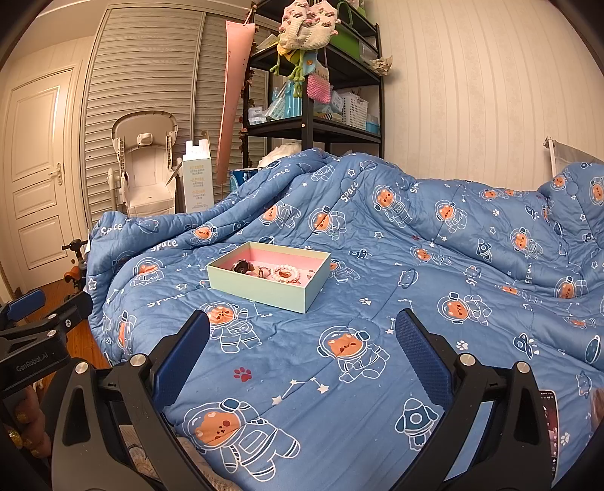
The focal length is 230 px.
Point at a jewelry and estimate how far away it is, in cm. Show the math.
Pixel: (284, 273)
Opposite edges: (272, 273), (299, 273)
Span in the image = 299 - 272 = 27 px
Real span ≈ 5.7 cm
Depth = focal length * real span / span in the image = 230 * 5.7 / 27 = 48.6 cm
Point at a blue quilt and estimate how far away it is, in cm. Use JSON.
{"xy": [288, 399], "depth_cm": 20.4}
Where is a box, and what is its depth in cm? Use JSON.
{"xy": [284, 295], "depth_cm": 35.7}
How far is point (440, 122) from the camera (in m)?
1.10
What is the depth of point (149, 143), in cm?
116.9
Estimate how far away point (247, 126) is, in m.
1.13
